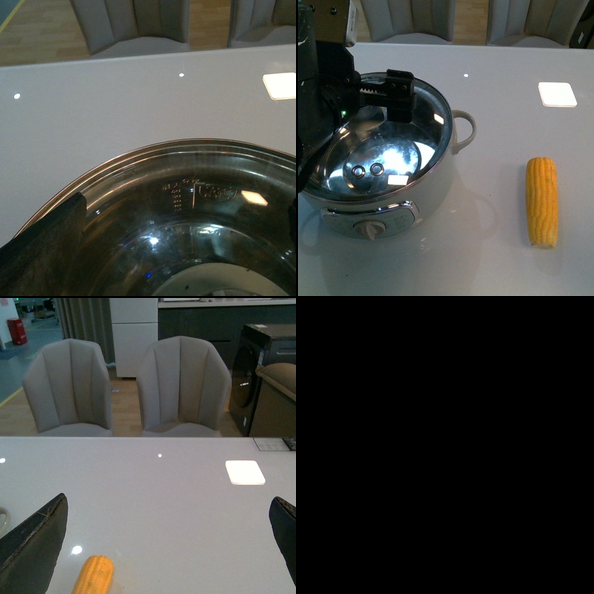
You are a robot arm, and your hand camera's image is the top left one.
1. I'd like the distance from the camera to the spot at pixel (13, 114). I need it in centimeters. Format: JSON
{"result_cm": 45.9}
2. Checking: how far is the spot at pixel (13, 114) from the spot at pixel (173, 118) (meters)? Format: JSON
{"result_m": 0.291}
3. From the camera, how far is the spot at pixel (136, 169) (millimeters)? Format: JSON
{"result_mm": 176}
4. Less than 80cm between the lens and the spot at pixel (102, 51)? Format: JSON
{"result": false}
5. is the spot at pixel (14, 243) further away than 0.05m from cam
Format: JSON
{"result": true}
